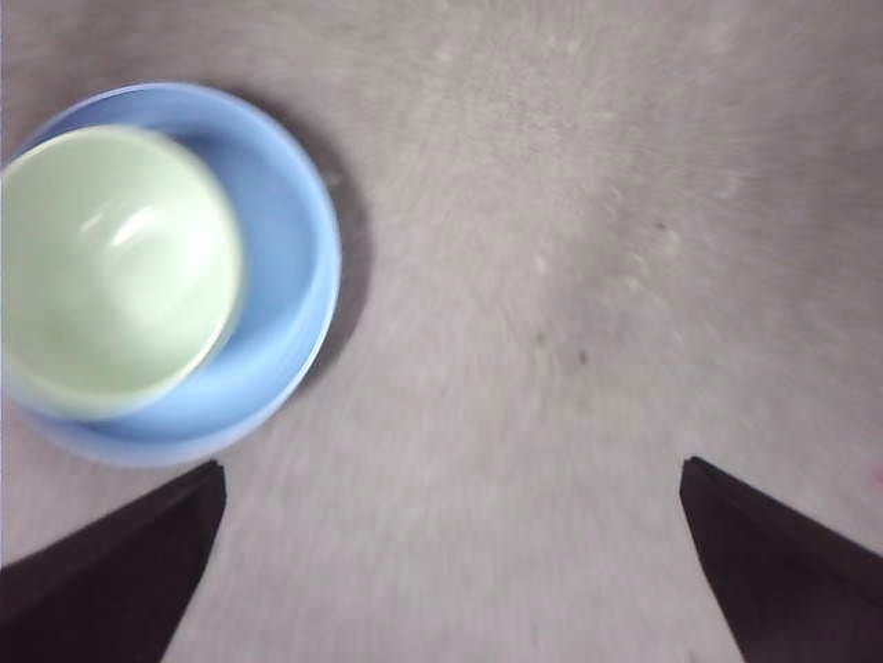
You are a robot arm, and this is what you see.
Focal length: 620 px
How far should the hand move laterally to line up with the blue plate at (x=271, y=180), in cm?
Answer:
Left by 10.1 cm
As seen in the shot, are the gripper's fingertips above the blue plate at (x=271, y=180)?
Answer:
No
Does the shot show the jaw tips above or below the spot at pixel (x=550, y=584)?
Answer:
Above
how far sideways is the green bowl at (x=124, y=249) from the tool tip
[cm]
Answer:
Left by 18.1 cm
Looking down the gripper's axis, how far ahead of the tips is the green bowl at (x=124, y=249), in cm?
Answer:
23.3 cm
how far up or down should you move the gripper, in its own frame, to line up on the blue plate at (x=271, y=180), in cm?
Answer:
Up by 2.4 cm
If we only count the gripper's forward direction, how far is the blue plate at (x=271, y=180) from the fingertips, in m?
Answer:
0.248 m
